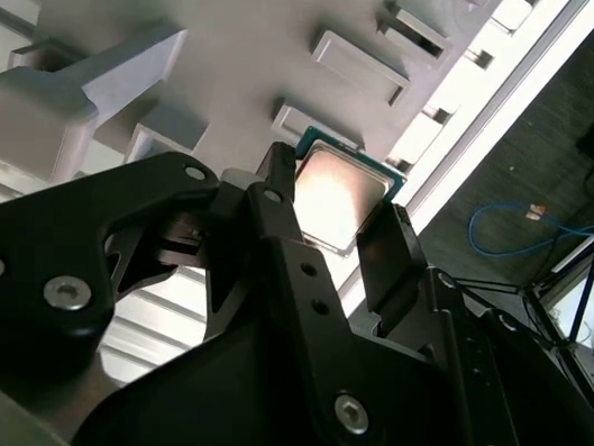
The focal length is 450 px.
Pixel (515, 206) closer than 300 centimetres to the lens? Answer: yes
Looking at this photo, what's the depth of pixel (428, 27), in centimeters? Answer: 22.6
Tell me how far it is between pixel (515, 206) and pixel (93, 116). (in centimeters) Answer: 132.5
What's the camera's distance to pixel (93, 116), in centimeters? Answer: 14.4
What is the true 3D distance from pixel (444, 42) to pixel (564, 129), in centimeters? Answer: 111.2
